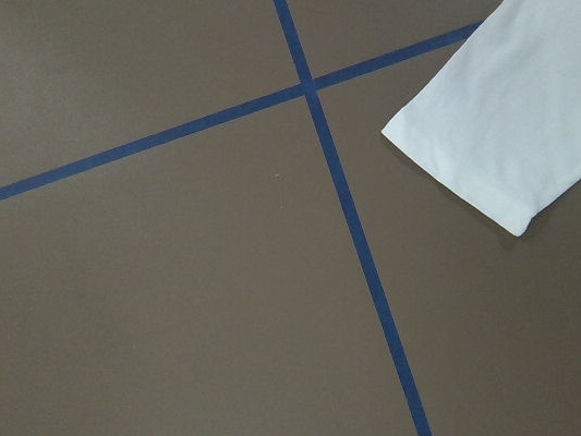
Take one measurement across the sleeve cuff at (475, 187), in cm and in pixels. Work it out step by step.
Actual span ≈ 13.1 cm
Endpoints: (388, 124), (527, 225)
Span in the image = √((527 - 388)² + (225 - 124)²) = 172 px
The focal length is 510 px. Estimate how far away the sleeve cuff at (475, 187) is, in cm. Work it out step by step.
Distance = focal length × actual span / span in the image = 510 × 13.1 / 172 = 38.8 cm
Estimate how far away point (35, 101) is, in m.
0.418
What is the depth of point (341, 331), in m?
0.385
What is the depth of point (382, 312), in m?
0.384
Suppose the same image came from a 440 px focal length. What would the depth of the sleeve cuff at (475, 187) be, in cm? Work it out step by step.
Distance = focal length × actual span / span in the image = 440 × 13.1 / 172 = 33.5 cm
